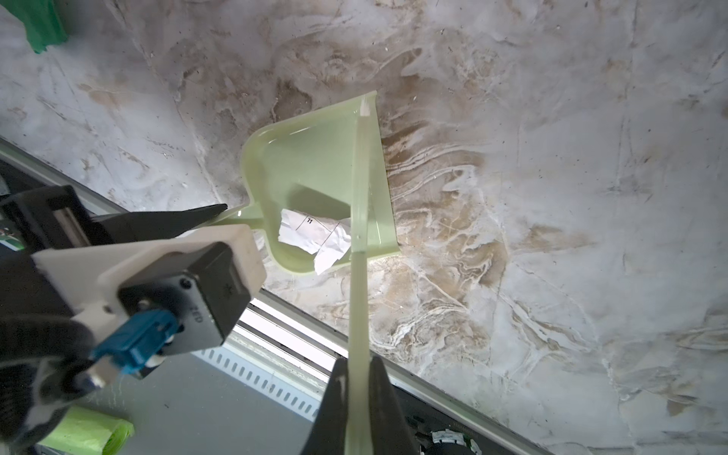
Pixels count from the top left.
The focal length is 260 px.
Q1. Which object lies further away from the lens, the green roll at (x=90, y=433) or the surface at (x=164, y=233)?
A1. The green roll at (x=90, y=433).

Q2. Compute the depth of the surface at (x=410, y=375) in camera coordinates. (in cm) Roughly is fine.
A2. 30 centimeters.

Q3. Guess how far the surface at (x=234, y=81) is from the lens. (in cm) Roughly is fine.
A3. 22 centimeters.

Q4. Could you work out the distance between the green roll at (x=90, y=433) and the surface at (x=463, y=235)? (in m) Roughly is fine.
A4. 0.58 meters.

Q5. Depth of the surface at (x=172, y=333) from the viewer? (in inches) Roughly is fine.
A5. 4 inches.

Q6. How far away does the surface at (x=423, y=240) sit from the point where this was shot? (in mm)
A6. 241 millimeters.

